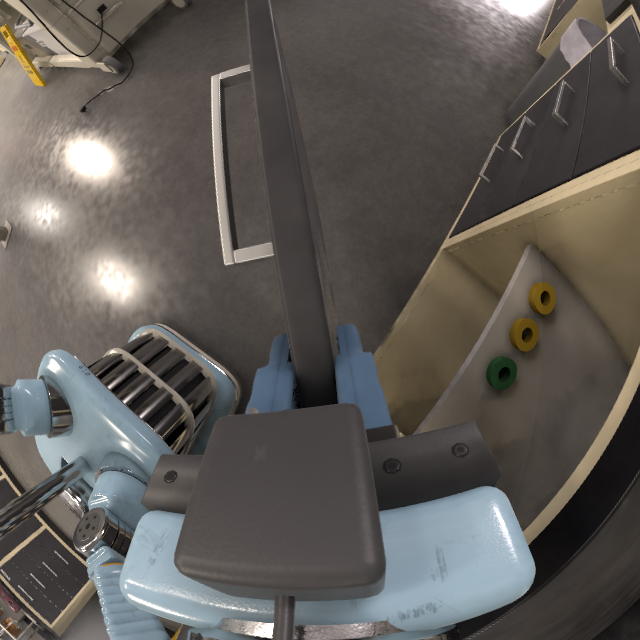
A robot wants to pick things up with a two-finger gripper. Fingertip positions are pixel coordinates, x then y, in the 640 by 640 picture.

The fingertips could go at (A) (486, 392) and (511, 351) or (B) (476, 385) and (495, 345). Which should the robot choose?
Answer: A

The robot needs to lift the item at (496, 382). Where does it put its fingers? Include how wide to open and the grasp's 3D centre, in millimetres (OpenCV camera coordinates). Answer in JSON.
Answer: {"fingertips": [[490, 391], [509, 352]], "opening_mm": 80, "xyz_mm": [328, 95, 440]}

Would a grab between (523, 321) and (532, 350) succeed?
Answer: No

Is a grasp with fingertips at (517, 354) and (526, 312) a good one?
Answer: Yes

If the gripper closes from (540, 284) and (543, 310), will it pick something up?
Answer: No

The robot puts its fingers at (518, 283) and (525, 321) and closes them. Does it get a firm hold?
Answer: No

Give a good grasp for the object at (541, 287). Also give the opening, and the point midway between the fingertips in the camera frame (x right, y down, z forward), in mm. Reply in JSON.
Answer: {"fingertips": [[539, 276], [539, 319]], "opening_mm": 81, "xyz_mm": [415, -41, 423]}

